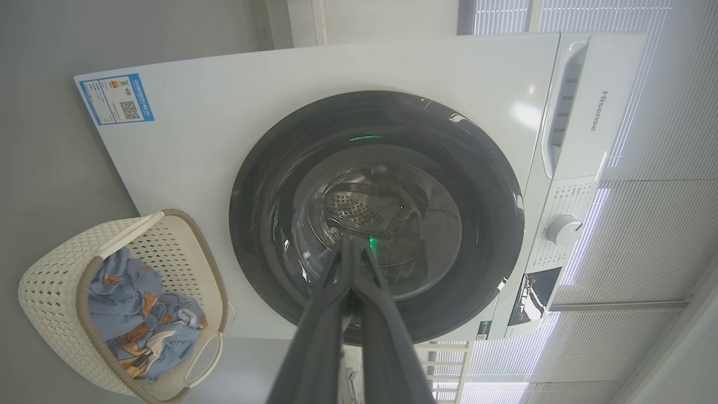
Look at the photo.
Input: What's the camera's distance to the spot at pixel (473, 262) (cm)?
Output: 47.5 cm.
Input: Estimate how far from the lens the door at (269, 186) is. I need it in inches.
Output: 16.7 in.
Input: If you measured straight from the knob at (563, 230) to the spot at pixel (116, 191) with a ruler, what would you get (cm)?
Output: 79.0 cm.
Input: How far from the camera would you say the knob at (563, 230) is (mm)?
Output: 461 mm.
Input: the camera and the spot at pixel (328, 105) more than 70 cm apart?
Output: Nope.
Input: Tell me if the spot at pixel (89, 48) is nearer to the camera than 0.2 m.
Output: Nope.
